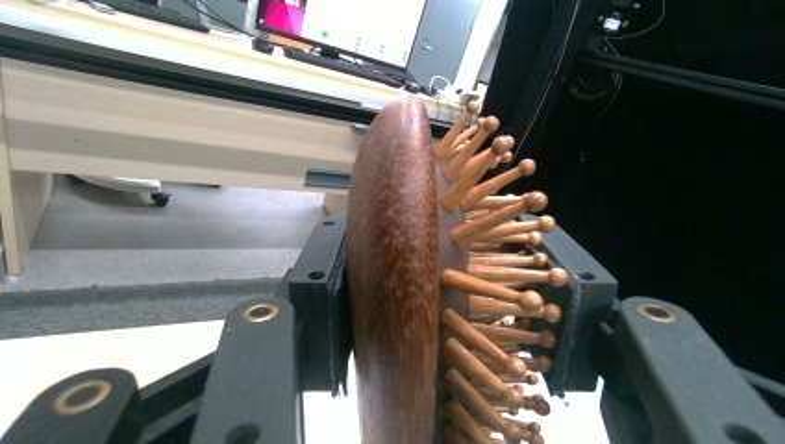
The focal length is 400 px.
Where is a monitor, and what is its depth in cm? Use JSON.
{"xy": [363, 30], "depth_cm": 154.6}
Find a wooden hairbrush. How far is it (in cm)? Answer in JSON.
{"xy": [460, 341], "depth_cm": 8.4}
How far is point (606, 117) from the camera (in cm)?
126.6
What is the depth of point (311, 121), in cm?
130.7
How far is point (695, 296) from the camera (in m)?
1.062
